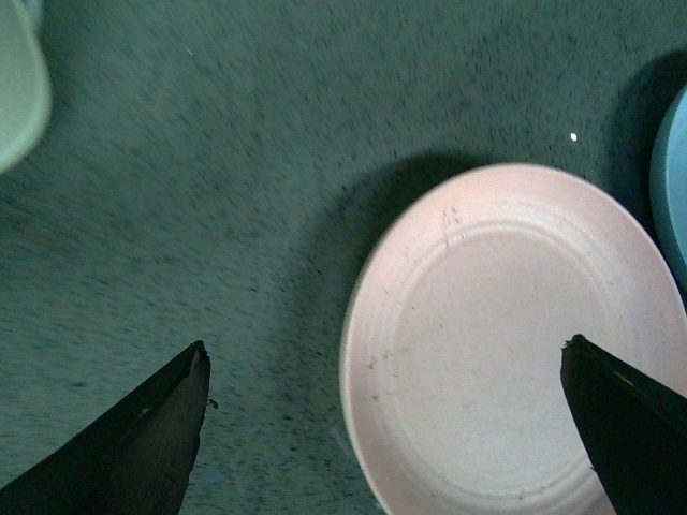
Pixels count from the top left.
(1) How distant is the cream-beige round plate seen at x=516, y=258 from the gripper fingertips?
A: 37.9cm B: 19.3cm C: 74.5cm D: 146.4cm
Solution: B
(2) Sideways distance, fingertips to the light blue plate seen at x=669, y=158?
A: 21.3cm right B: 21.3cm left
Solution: A
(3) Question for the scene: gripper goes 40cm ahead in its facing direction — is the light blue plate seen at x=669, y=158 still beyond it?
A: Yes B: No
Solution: B
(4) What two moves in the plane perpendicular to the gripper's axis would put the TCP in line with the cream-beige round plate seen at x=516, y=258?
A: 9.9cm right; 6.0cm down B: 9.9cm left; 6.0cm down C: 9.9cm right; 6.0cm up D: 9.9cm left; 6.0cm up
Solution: A
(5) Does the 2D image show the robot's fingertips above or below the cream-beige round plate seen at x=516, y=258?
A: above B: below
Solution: B
